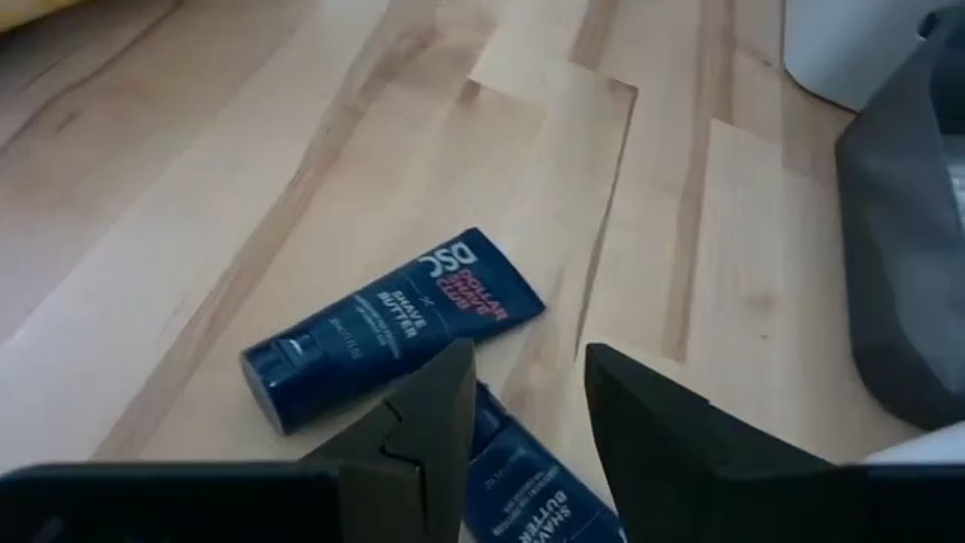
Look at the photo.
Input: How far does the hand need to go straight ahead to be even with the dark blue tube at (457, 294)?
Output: 6.5 centimetres
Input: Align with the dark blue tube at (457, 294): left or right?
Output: left
